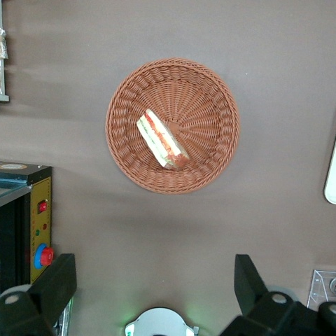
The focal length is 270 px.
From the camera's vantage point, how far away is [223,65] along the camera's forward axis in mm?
620

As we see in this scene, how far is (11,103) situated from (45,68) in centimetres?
11.8

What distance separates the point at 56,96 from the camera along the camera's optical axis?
64.1cm

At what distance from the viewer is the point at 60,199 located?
683 millimetres

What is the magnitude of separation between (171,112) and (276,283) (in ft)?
1.73

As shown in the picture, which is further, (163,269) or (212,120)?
(163,269)

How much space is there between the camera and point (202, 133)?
633mm

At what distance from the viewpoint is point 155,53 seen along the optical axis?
24.39 inches

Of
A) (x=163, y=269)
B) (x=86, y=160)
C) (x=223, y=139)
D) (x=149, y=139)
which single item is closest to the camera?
(x=149, y=139)

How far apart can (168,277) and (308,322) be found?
2.179 feet

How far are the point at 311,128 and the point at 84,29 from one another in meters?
0.57

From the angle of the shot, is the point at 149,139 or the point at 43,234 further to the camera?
the point at 43,234

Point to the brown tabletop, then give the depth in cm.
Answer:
(287, 42), 60.8 cm

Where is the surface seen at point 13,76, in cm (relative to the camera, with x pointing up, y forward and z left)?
(21.1, 63.5, 35.4)

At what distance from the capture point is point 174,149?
0.54 meters

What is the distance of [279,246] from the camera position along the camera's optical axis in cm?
69.2

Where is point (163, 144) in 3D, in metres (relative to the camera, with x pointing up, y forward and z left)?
(0.047, 0.547, 0.009)

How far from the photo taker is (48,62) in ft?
2.06
